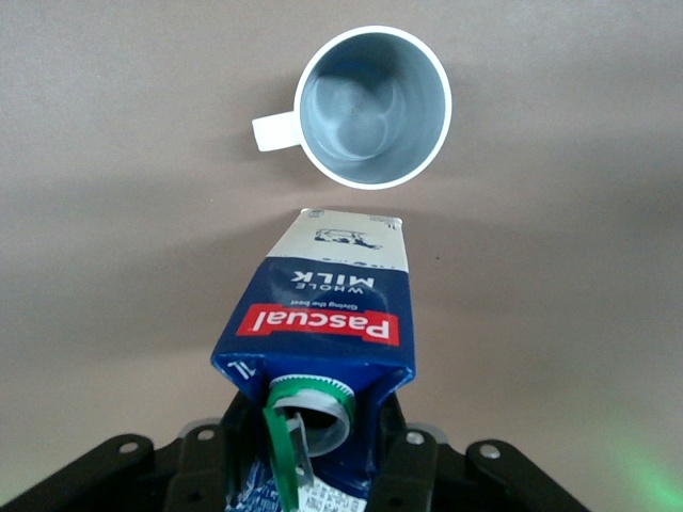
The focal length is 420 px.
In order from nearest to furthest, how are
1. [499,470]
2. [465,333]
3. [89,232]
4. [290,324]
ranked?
1. [499,470]
2. [290,324]
3. [89,232]
4. [465,333]

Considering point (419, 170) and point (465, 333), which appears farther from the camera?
point (465, 333)

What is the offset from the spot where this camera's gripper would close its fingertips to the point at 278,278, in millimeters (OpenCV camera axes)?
(-18, -55, 9)

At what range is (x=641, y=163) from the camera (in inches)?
13.07

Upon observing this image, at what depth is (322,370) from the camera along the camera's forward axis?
5.29 inches

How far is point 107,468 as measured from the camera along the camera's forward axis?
0.323ft

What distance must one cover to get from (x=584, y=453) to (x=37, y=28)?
0.611 meters

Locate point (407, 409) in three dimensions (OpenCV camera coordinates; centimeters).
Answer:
(6.1, 14.6, 40.6)

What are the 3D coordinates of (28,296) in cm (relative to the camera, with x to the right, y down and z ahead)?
(-26.3, 2.9, 34.0)

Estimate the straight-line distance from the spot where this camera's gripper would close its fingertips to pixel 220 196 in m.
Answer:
0.211

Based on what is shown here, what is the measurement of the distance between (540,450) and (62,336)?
18.90 inches

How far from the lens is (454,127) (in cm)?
31.2

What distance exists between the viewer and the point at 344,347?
136 mm

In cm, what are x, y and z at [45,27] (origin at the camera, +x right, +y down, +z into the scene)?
(-19.9, -15.5, 27.4)

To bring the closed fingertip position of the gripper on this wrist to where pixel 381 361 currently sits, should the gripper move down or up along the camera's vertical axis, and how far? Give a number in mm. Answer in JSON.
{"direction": "up", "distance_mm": 30}

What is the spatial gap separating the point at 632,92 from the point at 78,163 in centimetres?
42.1

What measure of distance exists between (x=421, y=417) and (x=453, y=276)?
153mm

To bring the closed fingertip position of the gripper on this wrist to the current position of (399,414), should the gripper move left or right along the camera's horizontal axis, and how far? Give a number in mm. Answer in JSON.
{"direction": "right", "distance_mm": 28}

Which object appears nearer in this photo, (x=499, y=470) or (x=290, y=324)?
(x=499, y=470)

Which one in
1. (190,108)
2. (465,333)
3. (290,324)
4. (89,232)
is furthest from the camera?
(465,333)

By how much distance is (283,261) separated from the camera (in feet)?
0.617

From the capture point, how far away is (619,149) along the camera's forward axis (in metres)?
0.327

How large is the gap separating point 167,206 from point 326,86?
0.499 feet

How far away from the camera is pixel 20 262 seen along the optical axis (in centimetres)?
33.0

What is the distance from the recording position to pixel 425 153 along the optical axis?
23.4 centimetres

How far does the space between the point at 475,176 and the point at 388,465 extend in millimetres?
272
